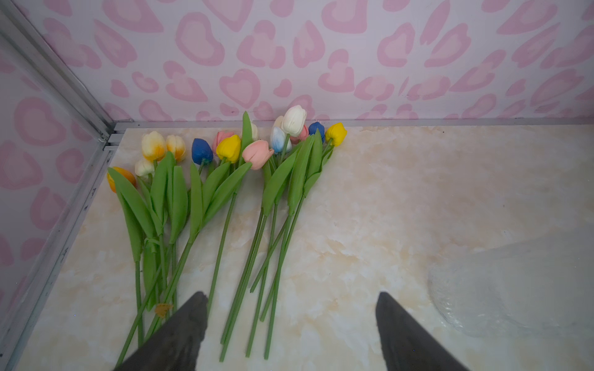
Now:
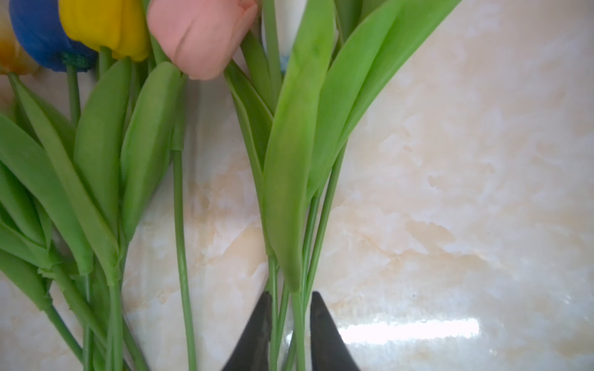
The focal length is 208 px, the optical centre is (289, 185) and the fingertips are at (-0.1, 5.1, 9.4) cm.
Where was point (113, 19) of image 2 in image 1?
[233, 149]
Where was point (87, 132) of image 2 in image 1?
[210, 180]
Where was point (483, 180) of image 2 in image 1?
[354, 225]
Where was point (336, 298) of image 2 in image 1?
[294, 273]
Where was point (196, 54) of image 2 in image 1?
[255, 161]
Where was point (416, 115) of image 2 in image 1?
[329, 200]
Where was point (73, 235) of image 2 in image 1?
[176, 221]
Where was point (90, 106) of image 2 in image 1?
[214, 171]
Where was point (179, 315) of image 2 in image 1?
[209, 277]
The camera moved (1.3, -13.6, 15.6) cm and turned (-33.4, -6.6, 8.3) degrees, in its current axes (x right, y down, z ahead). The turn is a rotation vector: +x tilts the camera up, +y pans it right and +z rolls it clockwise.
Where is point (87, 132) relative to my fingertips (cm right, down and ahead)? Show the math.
Same point in image 1: (210, 180)
Lens distortion: small
Corrected for the turn = (210, 180) rotated by (33.4, 6.6, -8.3) degrees = (215, 57)
Disparity in x = 215 - 87 = 128 px
Pixels from centre = 215 - 289 = -74 px
Depth = (focal length * move right - pixels from centre * move ahead) / disparity = (208 * 1.3 - (-74) * 15.6) / 128 = (270.4 - (-1154.4)) / 128 = 1424.8 / 128 = 11.1 cm
Right of the camera ~ -10.8 cm
Down from the camera ~ -2.6 cm
Offset = (right, down, depth) - fingertips = (-10.8, -2.6, 11.1) - (-0.1, 5.1, 9.4) = (-10.7, -7.7, 1.7) cm
Would the fingertips close on that exact spot? no
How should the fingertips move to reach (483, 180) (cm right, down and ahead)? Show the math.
Same point in image 1: (354, 225)
Lens distortion: small
Corrected for the turn = (354, 225) rotated by (33.4, 6.6, -8.3) degrees = (385, 84)
Disparity in x = 385 - 483 = -98 px
Pixels from centre = 385 - 289 = 96 px
Depth = (focal length * move right - pixels from centre * move ahead) / disparity = (208 * 1.3 - 96 * 15.6) / (-98) = (270.4 - 1497.6) / (-98) = -1227.2 / (-98) = 12.5 cm
Right of the camera = (x - centre x) * depth / focal length = (483 - 289) * 12.5 / 208 = 11.7 cm
Down from the camera = (y - centre y) * depth / focal length = (180 - 185) * 12.5 / 208 = -0.3 cm
Offset = (right, down, depth) - fingertips = (11.7, -0.3, 12.5) - (-0.1, 5.1, 9.4) = (11.8, -5.4, 3.1) cm
Would the fingertips close on that exact spot? no
